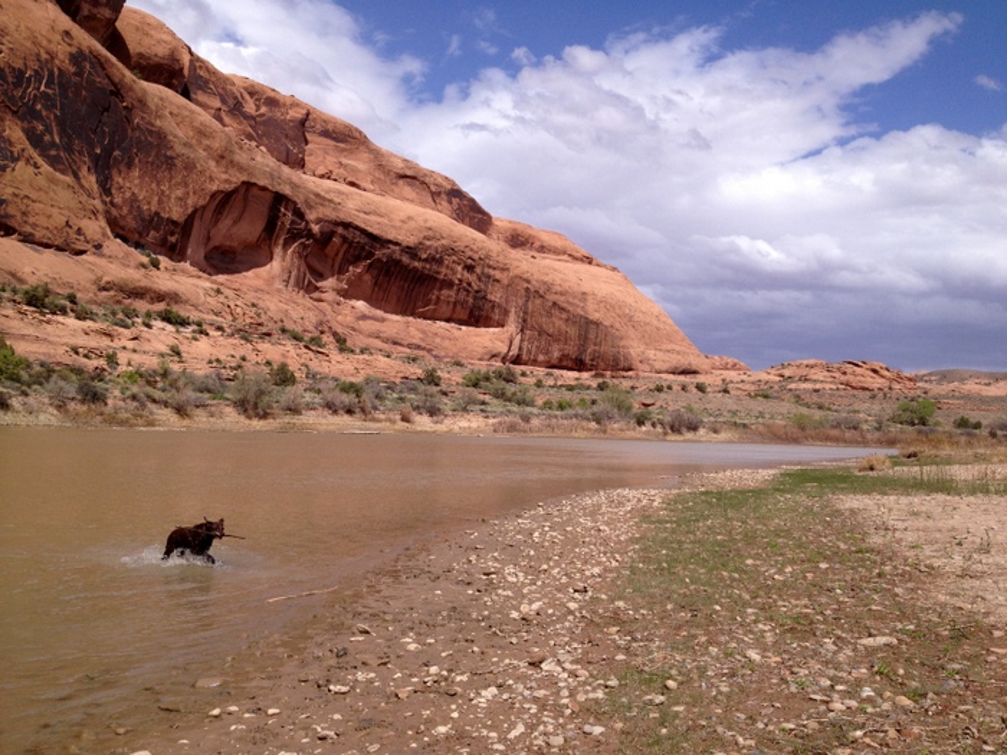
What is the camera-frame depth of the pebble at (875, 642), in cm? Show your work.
Edges: (857, 643), (896, 639)
True size across the view ≈ 29.6 cm
Apparent size = √((896 − 857)² + (643 − 639)²) = 39 px
Focal length ≈ 760 px
Depth = focal length × true size ÷ apparent size = 760 × 29.6 ÷ 39 = 576.8 cm
